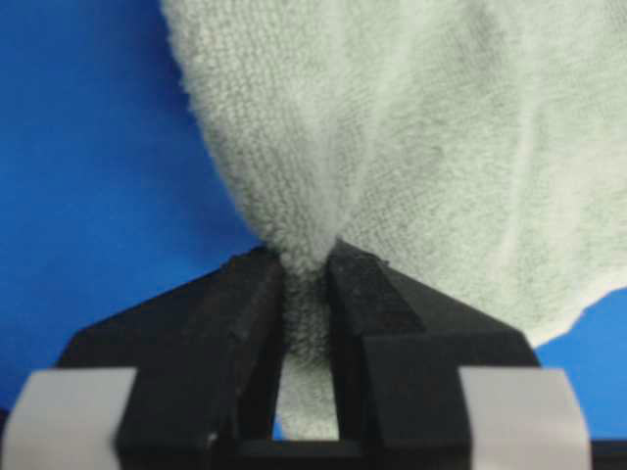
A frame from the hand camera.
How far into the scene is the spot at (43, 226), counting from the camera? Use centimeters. It's roughly 25.8cm from the lens.
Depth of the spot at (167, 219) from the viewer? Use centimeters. Its depth is about 25.5cm.
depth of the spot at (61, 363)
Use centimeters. 9.0cm from the camera.
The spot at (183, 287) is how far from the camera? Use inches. Somewhere near 4.6in.
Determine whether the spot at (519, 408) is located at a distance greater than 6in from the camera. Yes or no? No.
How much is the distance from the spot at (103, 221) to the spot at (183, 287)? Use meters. Somewhere around 0.152m.
